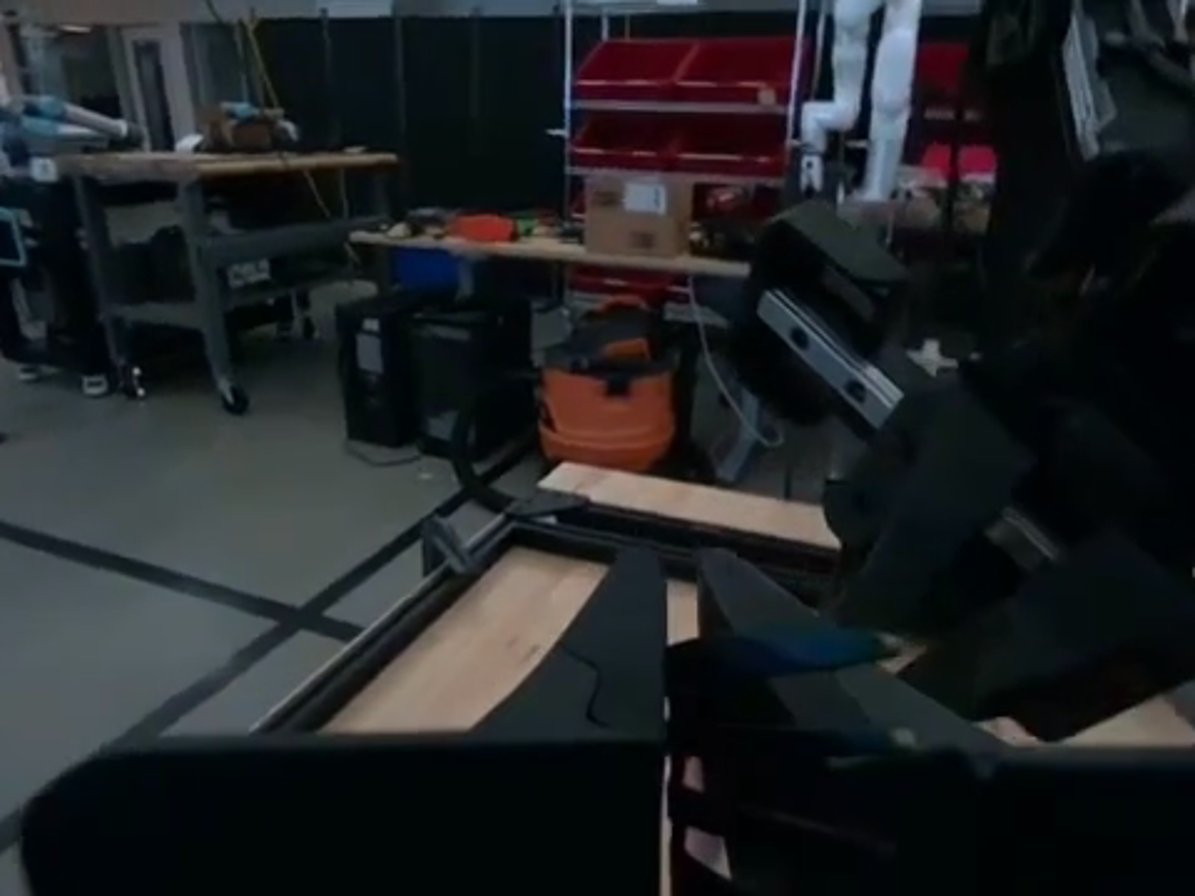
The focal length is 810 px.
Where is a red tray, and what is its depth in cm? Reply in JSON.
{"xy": [631, 70], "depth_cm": 387.7}
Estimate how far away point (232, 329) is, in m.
3.789
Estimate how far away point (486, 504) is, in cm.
265.1
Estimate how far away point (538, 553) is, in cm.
70.3
